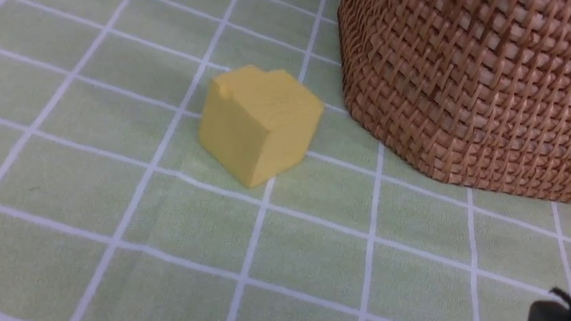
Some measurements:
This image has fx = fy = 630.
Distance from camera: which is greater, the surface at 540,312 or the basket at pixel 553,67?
basket at pixel 553,67
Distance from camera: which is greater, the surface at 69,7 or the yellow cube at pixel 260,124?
surface at 69,7
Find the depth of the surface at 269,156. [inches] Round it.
10
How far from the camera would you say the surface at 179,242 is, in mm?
241
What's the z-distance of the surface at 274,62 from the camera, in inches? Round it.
13
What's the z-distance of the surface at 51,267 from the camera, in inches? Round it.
9
